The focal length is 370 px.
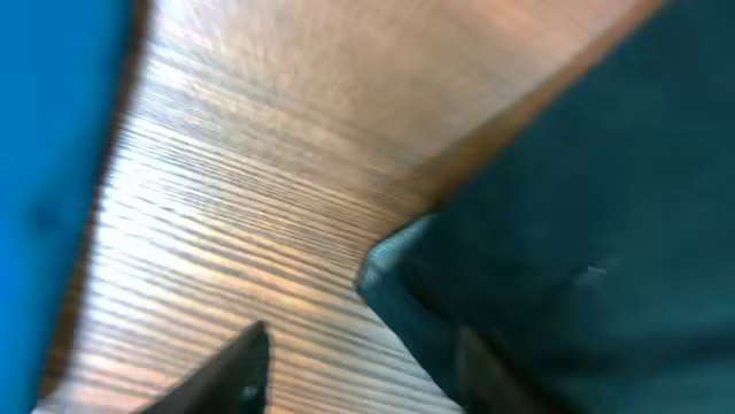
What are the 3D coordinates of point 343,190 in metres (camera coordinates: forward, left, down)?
(0.161, 0.011, -0.007)

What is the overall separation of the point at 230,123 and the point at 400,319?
4.74 inches

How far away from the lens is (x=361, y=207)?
16.5 centimetres

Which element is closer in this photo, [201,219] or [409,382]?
[201,219]

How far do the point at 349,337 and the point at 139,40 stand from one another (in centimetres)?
15.6

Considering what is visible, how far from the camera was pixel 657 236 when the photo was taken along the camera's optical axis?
0.196 m

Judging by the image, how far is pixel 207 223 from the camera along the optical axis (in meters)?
0.156

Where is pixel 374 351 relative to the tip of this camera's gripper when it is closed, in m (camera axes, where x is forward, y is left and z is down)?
(0.103, -0.004, 0.043)

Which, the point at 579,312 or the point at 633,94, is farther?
the point at 579,312

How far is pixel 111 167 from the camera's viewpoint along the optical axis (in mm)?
141

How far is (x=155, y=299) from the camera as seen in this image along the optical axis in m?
0.165

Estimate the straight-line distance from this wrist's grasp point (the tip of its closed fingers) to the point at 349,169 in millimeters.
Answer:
80

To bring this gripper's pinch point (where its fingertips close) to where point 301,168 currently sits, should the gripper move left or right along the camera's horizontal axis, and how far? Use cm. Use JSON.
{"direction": "left", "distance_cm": 2.7}

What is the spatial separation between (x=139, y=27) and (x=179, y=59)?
0.015m

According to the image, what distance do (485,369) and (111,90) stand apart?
0.466 feet

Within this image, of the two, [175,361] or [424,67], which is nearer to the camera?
[424,67]

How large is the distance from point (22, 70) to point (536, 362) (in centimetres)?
26.4

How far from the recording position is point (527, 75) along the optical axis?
15.6 centimetres

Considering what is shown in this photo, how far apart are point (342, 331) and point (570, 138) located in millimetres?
142

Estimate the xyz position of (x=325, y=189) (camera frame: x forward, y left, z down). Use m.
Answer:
(0.159, 0.018, -0.008)

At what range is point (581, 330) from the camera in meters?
0.208

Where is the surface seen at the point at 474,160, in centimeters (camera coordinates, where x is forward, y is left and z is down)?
(16.6, -4.8, -2.1)

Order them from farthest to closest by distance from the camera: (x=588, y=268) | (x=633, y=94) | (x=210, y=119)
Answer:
1. (x=588, y=268)
2. (x=633, y=94)
3. (x=210, y=119)

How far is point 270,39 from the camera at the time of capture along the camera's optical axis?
13.4 cm

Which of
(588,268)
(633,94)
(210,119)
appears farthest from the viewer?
(588,268)

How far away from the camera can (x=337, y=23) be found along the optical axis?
0.447ft

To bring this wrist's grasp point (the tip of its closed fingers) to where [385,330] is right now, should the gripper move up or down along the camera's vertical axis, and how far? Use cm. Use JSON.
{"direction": "down", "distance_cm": 3.0}
